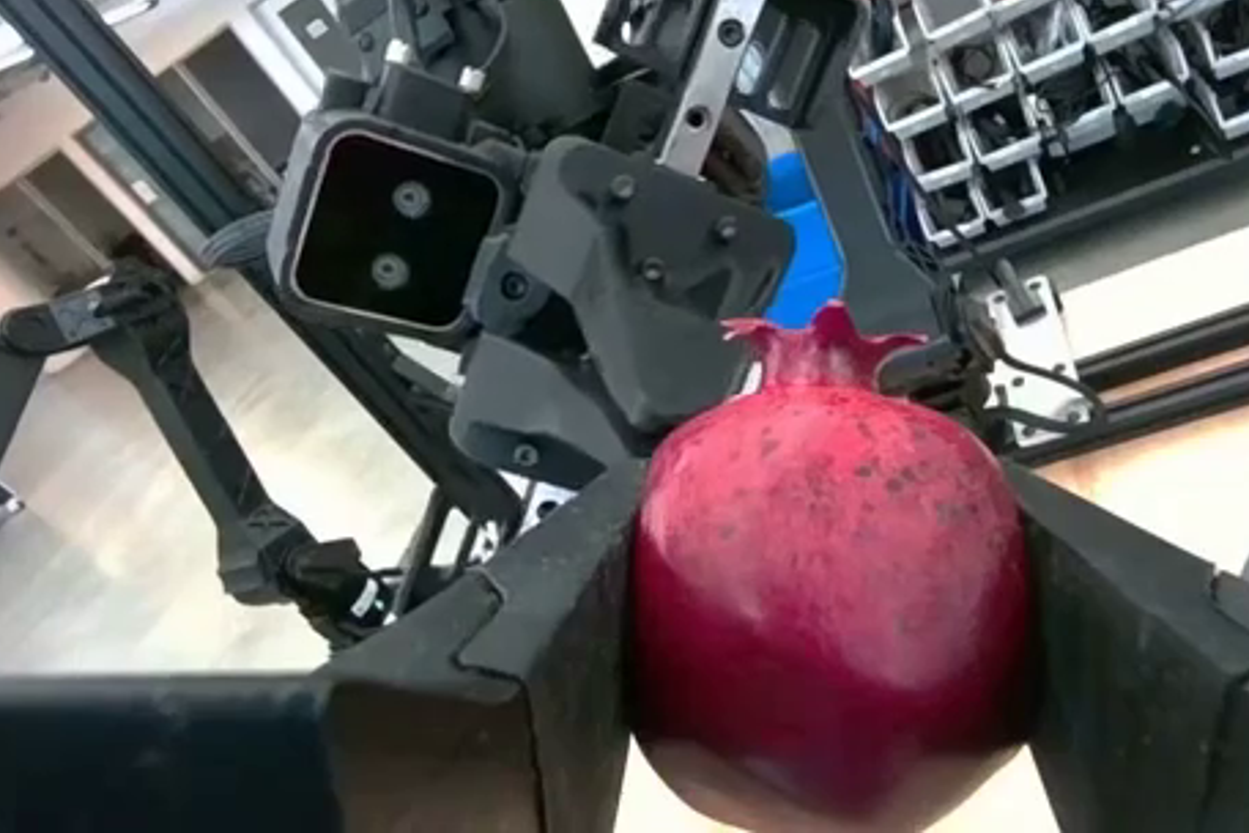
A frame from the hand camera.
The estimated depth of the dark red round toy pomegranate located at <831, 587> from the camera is 83 mm.
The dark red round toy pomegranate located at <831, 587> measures 42 mm across.
